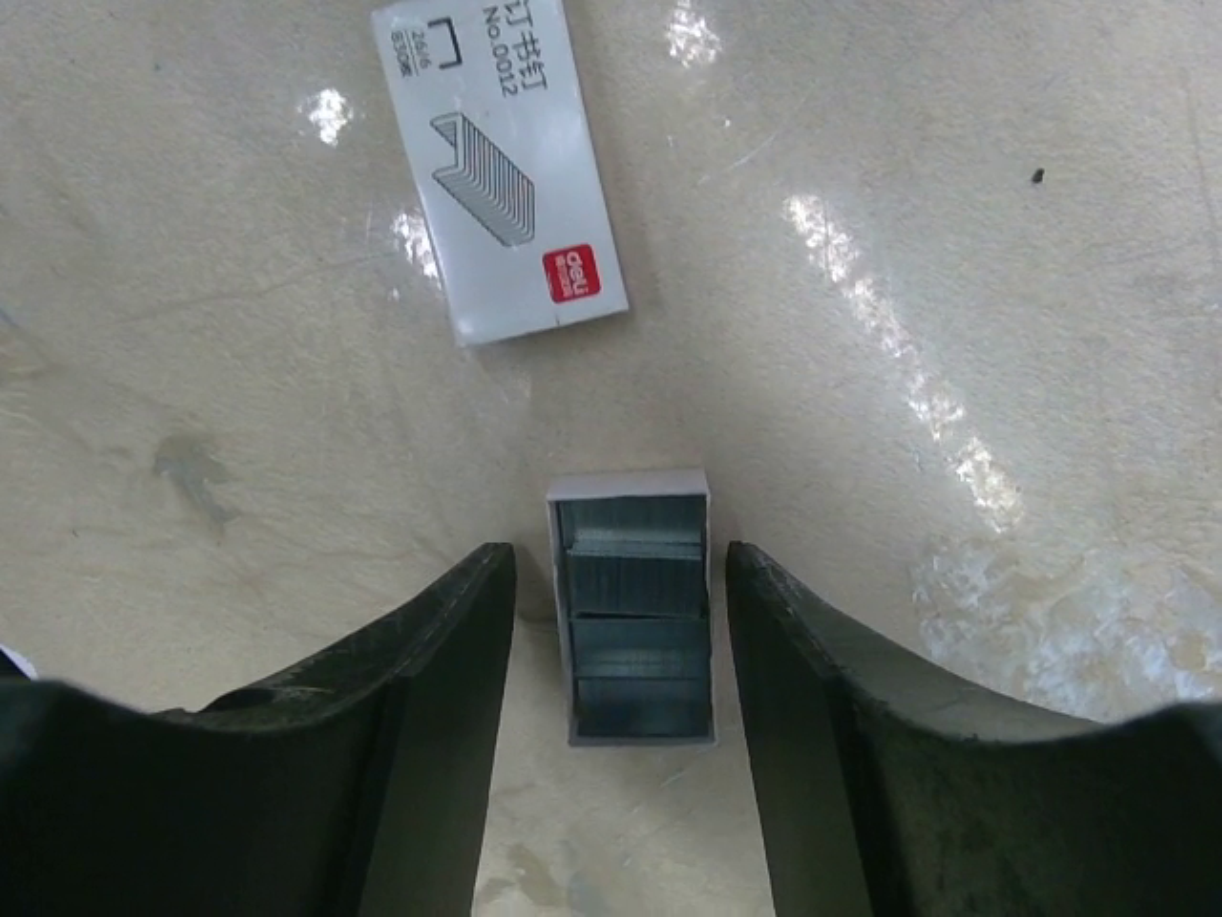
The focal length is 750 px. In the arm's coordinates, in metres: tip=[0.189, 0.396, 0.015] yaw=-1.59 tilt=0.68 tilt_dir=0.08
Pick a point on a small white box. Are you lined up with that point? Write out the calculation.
Small white box: at (482, 75)
Going straight down, the gripper lands at: (619, 560)
Gap right in the picture ~ -0.020 m
Gap up in the picture ~ 0.085 m
Picture right, in the arm's axes = (cos(yaw), sin(yaw)) = (cos(-1.59), sin(-1.59)) = (-0.019, -1.000)
Picture up, in the arm's axes = (-sin(yaw), cos(yaw)) = (1.000, -0.019)
Move = gap right * picture right + gap up * picture up = -0.020 * (-0.019, -1.000) + 0.085 * (1.000, -0.019) = (0.085, 0.018) m
New position = tip + move = (0.189, 0.396) + (0.085, 0.018) = (0.274, 0.414) m
Length of the move = sqrt(0.085**2 + 0.018**2) = 0.087 m
Lined up (within 0.02 m)? 0.087 >= 0.02, so no
